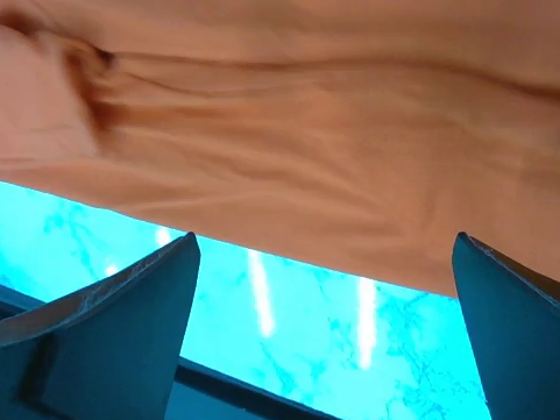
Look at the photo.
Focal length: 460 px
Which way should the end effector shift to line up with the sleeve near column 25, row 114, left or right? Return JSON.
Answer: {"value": "left"}
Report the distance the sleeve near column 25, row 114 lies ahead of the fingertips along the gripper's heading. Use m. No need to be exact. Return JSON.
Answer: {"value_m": 0.11}
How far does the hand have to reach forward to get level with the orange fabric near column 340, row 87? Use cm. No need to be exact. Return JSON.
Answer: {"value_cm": 7}
